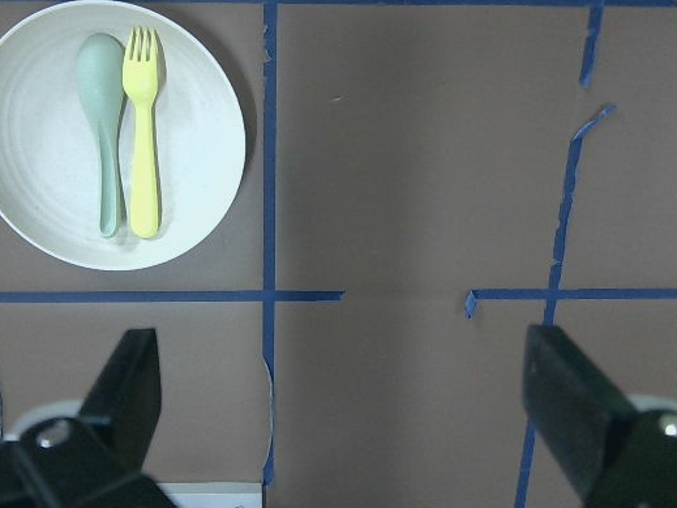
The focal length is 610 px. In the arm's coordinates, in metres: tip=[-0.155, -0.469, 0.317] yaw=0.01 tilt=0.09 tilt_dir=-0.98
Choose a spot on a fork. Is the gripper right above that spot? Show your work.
Fork: pixel (144, 142)
Where the gripper would land: (300, 127)
Gap right in the picture ≈ -0.117 m
Gap up in the picture ≈ -0.006 m
Picture right, in the arm's axes = (cos(yaw), sin(yaw)) = (cos(0.01), sin(0.01)) = (1.000, 0.010)
Picture up, in the arm's axes = (-sin(yaw), cos(yaw)) = (-0.010, 1.000)
Move = gap right × picture right + gap up × picture up = -0.117 × (1.000, 0.010) + (-0.006) × (-0.010, 1.000) = (-0.117, -0.007) m
Goal = tip + move = (-0.155, -0.469) + (-0.117, -0.007) = (-0.272, -0.476) m
Length of the move = √((-0.117)² + (-0.007)²) = 0.117 m
Lined up (within 0.02 m)? 0.117 ≥ 0.02, so no
